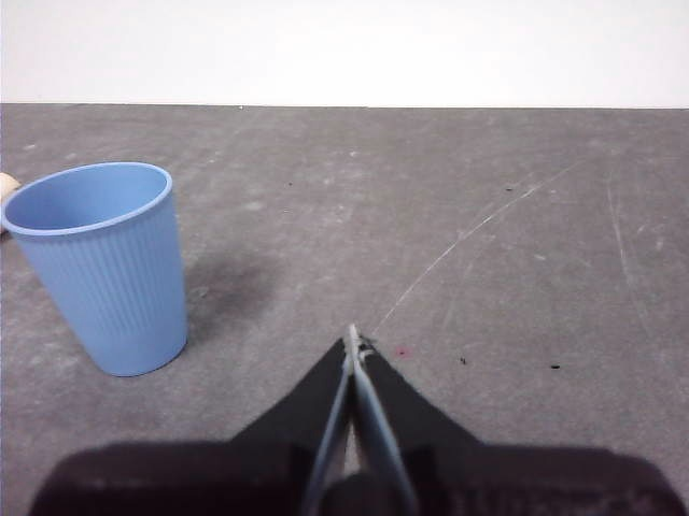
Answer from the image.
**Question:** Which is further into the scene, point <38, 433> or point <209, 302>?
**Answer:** point <209, 302>

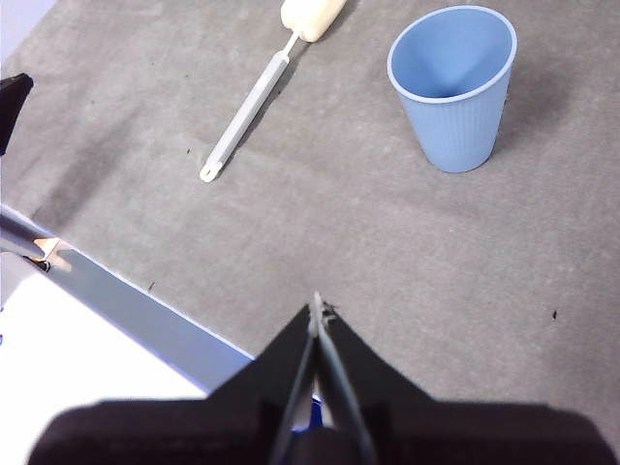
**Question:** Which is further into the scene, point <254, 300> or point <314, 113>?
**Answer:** point <314, 113>

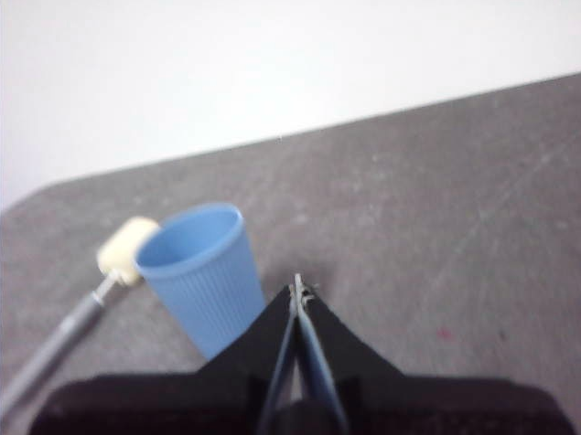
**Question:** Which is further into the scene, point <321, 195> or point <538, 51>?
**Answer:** point <538, 51>

